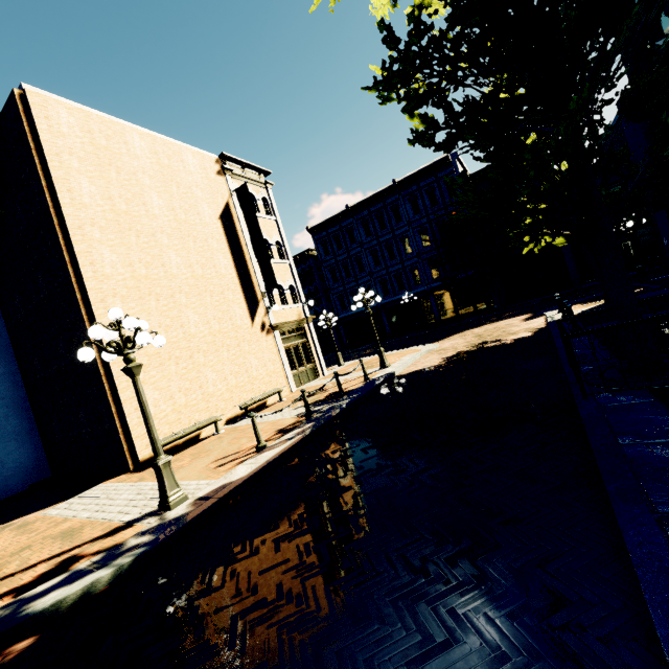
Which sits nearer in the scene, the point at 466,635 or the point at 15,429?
the point at 466,635

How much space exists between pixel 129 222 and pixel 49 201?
2.12m

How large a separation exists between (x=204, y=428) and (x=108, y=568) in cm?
684

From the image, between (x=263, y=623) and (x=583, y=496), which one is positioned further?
(x=583, y=496)

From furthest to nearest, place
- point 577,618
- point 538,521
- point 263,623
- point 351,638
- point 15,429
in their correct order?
point 15,429 > point 538,521 > point 263,623 > point 351,638 > point 577,618

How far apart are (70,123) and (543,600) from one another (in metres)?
15.5

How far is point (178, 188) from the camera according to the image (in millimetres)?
13555

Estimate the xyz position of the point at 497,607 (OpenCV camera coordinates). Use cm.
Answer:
(118, 199, 243)

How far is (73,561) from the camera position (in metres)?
5.02

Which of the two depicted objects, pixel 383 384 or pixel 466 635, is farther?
pixel 383 384

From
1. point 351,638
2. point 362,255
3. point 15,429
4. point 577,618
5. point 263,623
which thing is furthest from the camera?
point 362,255

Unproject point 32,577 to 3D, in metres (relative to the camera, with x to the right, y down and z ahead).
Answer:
(-4.44, 3.58, 4.93)

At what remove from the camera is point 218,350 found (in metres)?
13.2

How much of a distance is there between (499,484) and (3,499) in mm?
16837

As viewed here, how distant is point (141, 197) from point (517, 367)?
44.5 ft

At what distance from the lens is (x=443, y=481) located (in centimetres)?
433

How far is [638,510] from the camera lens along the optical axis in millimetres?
2709

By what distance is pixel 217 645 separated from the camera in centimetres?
285

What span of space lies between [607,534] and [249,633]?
312 cm

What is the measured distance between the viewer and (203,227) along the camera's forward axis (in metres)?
14.1

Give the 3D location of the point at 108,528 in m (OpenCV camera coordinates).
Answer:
(-4.02, 3.44, 5.94)

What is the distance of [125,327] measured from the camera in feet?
18.8

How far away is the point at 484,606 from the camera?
97.0 inches
